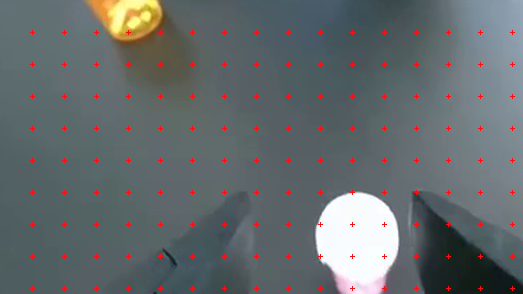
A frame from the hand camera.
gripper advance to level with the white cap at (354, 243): 3.0cm.
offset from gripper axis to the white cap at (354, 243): Right by 0.7cm, then down by 2.8cm.
